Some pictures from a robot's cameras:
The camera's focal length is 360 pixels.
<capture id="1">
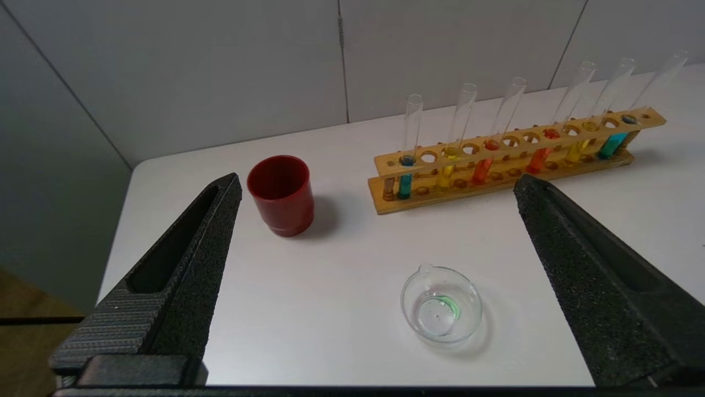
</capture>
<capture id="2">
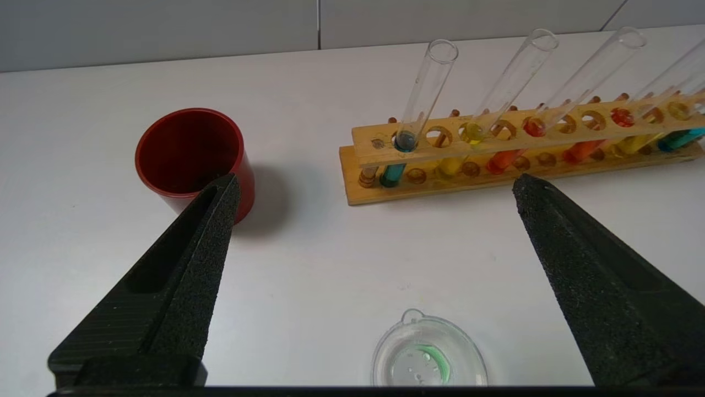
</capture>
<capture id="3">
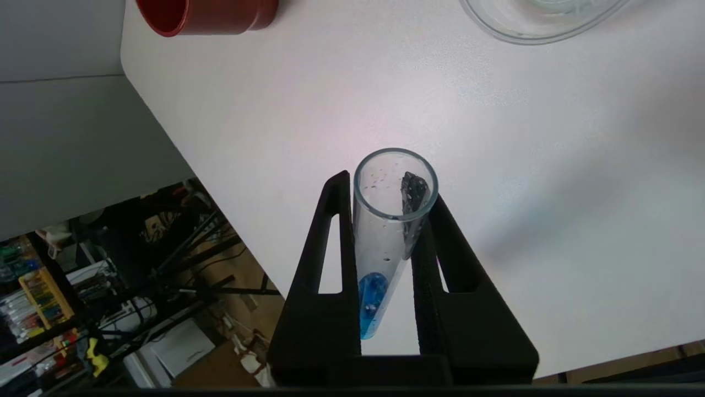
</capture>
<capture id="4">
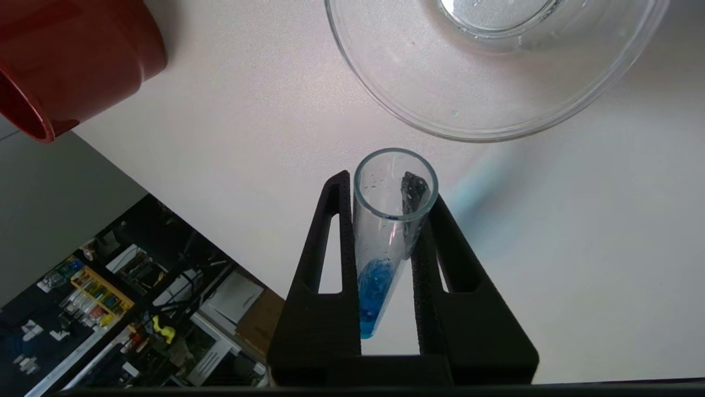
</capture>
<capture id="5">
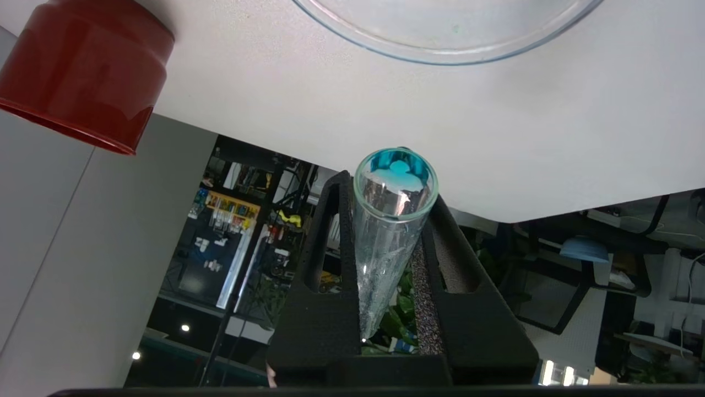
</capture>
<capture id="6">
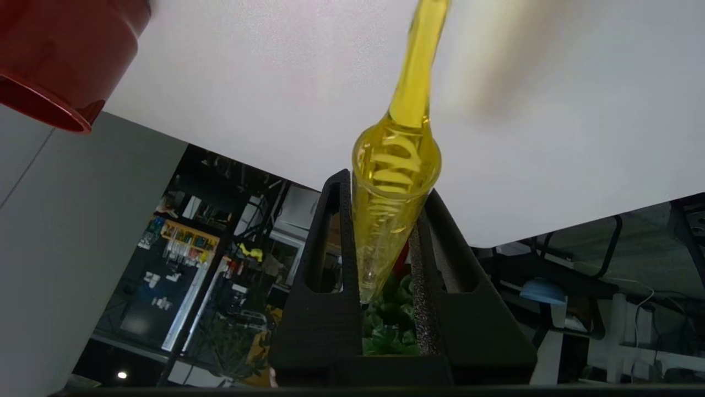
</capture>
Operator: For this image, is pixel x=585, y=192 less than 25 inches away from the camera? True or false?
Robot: True.
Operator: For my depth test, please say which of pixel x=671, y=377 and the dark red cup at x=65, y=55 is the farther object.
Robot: Pixel x=671, y=377.
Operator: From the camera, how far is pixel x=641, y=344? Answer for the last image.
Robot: 103 inches.
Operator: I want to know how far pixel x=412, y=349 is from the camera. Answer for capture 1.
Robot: 16 inches.
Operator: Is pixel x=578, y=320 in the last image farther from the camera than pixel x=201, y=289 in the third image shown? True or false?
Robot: True.
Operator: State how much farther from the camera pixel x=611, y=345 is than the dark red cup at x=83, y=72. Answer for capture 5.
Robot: 109 inches.
